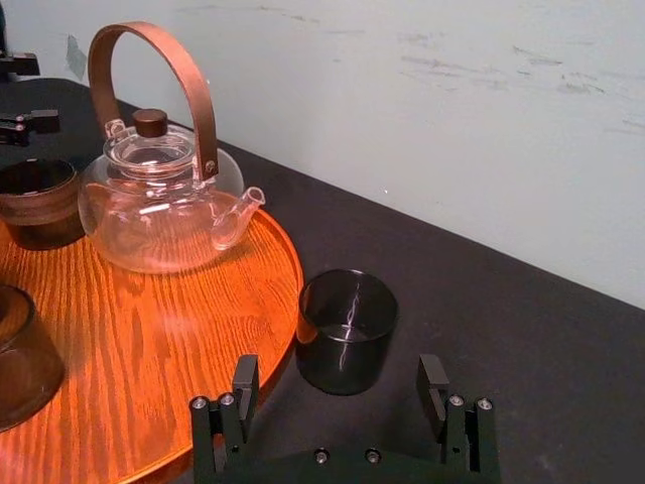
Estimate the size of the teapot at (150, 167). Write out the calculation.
True size ≈ 18.8 cm
Opposite edges: (90, 49), (201, 265)
Size in the image = √((201 − 90)² + (265 − 49)²) = 243 px
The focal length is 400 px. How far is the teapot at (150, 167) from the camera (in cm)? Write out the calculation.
Distance from the camera = focal length × true size ÷ size in the image = 400 × 18.8 ÷ 243 = 30.9 cm
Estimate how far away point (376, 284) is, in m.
0.280
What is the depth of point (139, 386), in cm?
25.7
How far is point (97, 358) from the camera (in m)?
0.271
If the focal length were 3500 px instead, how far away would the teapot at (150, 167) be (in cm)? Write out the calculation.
Distance from the camera = focal length × true size ÷ size in the image = 3500 × 18.8 ÷ 243 = 270.8 cm
